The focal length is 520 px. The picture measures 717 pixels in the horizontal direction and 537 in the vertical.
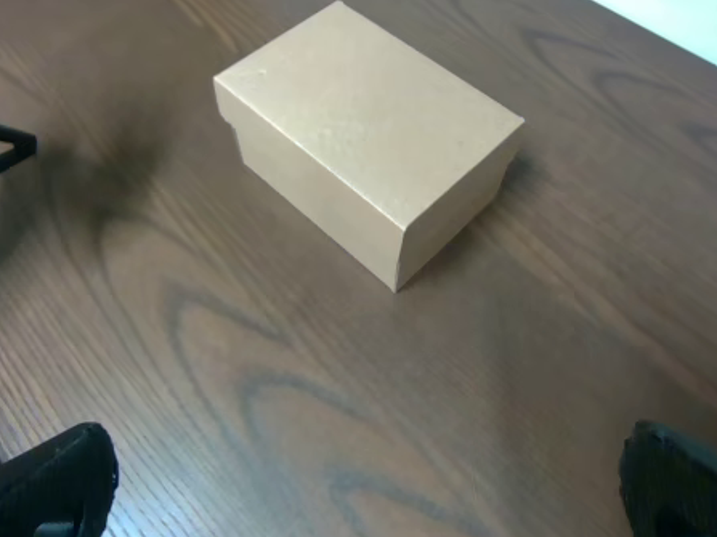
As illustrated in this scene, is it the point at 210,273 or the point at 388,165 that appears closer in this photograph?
the point at 388,165

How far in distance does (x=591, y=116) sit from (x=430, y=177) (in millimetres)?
263

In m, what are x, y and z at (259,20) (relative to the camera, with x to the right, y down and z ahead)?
(-0.110, -0.277, 0.581)

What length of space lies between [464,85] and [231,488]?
1.094 feet

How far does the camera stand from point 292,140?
0.365 metres

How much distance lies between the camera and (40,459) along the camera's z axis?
0.076 metres

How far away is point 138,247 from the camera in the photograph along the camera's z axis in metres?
0.442

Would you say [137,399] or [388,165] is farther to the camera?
[137,399]

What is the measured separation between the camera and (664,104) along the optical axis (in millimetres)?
521

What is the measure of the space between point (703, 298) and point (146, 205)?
18.85 inches

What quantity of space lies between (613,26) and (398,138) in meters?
0.379

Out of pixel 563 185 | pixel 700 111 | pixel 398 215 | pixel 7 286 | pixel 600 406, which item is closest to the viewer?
pixel 398 215

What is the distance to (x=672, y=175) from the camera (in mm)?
479

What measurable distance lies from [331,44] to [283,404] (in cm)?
28.0

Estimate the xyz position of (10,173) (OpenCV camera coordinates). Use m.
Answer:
(-0.321, -0.088, 0.481)

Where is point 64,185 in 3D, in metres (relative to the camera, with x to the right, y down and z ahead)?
(-0.267, -0.076, 0.474)

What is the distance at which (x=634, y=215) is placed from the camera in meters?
0.458

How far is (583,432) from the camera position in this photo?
369 mm

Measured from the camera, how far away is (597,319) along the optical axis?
0.411 m

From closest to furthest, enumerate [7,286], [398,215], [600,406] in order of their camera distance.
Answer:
[398,215], [600,406], [7,286]

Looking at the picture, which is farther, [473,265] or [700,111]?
[700,111]

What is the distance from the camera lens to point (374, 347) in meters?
0.401

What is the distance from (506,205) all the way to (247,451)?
29.6 centimetres
